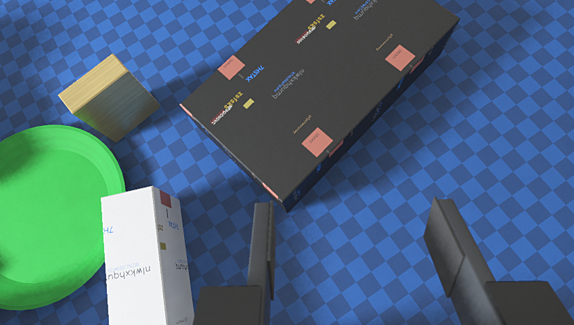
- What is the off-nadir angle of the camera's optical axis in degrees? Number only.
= 17
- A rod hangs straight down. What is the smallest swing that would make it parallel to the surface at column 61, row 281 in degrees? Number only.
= 60
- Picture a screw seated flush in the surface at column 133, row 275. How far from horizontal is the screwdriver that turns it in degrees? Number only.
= 90
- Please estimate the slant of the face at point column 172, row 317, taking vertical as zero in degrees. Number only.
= 0
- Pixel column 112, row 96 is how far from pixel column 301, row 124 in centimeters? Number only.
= 13.5
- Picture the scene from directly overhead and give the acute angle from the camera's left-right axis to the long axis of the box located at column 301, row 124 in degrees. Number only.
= 46
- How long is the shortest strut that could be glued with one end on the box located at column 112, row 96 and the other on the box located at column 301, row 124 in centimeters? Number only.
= 3.9
